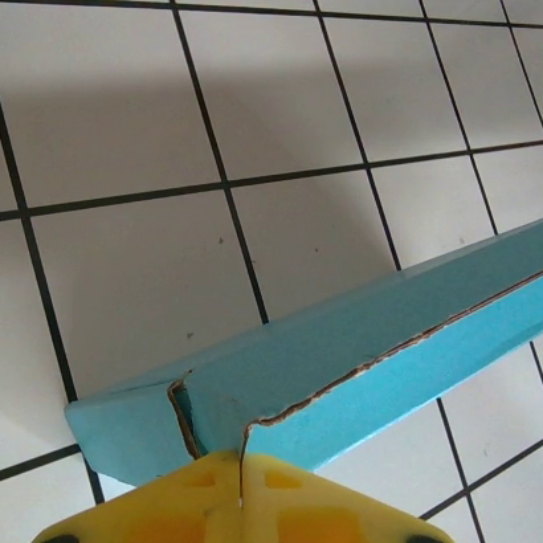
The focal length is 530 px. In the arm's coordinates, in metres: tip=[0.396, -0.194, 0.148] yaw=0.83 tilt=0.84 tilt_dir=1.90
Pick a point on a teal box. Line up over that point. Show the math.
Teal box: at (313, 382)
Spot straight below the gripper: (105, 453)
Error right in the image ≈ 0.015 m
Error up in the image ≈ 0.018 m
Image right, in the arm's axes = (cos(yaw), sin(yaw)) = (cos(0.83), sin(0.83)) = (0.675, 0.738)
Image up, in the arm's axes = (-sin(yaw), cos(yaw)) = (-0.738, 0.675)
Move = error right * image right + error up * image up = 0.015 * (0.675, 0.738) + 0.018 * (-0.738, 0.675) = (-0.003, 0.023) m
Goal = tip + move = (0.396, -0.194) + (-0.003, 0.023) = (0.393, -0.171) m
Distance to move = sqrt((-0.003)^2 + 0.023^2) = 0.023 m
Already lined up (within 0.02 m)? 0.023 >= 0.02, so no
